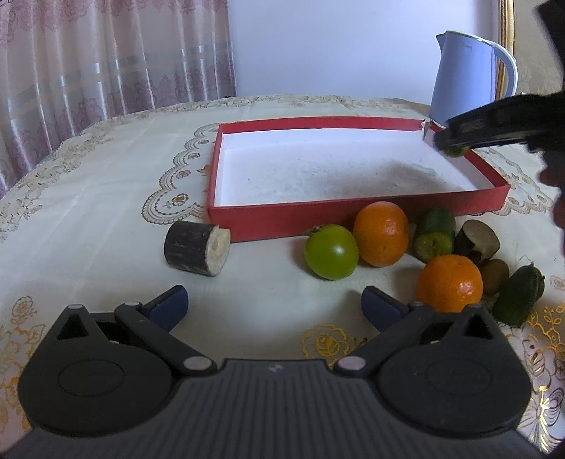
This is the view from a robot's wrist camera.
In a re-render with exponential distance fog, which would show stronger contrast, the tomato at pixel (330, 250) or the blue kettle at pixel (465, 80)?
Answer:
The tomato.
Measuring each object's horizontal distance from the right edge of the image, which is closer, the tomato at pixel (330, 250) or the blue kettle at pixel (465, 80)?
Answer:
The blue kettle.
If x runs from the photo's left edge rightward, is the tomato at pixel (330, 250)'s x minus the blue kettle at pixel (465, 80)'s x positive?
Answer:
No.
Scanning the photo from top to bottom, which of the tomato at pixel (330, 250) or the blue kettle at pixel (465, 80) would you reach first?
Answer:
The blue kettle.
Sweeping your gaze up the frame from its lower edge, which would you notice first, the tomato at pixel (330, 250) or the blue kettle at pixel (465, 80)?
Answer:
The tomato.
